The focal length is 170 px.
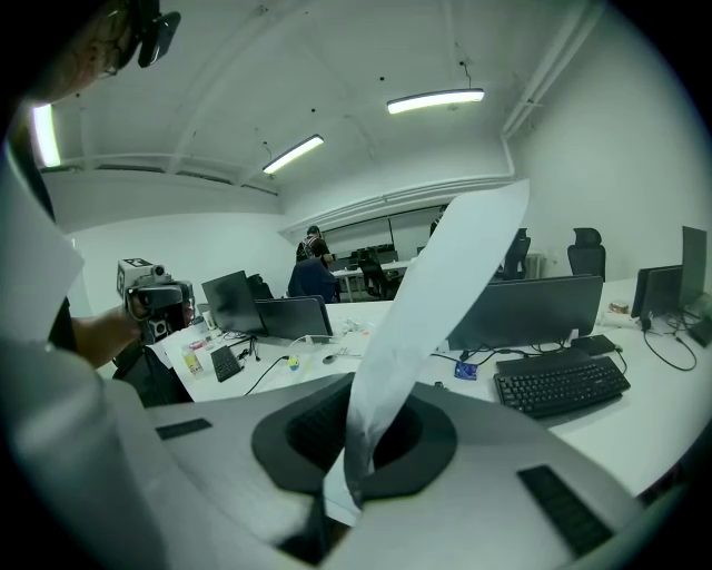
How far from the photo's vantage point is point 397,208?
3.17 meters

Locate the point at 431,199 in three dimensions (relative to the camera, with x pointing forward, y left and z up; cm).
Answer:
(279.7, -135.1, 165.0)

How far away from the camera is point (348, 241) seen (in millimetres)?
4055

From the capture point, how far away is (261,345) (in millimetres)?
927

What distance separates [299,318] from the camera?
2.771 feet

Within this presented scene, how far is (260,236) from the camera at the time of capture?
11.336ft

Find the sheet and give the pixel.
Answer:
(445, 291)

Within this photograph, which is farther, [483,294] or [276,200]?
[276,200]

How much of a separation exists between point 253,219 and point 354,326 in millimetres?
3793

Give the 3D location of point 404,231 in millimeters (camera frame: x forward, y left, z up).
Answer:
(3547, -1006, 1259)

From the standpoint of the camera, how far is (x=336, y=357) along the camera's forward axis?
2.327 feet

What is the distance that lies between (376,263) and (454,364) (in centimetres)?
194.5

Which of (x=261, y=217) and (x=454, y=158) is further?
(x=261, y=217)

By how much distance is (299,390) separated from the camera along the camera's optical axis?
7.5 cm

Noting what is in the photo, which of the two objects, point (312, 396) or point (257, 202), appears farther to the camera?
point (257, 202)

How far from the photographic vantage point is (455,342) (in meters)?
0.57

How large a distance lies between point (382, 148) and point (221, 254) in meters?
3.76

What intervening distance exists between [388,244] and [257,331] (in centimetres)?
340.9
